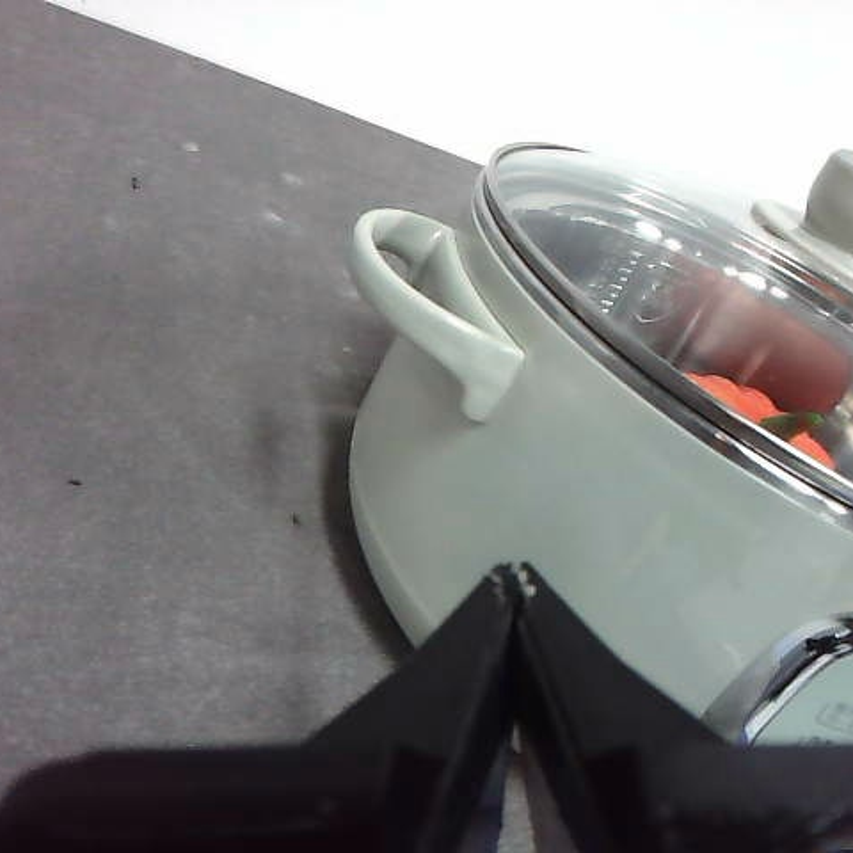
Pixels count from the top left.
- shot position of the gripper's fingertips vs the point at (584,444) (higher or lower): lower
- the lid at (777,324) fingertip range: 27.5 cm
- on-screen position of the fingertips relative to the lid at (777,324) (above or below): below
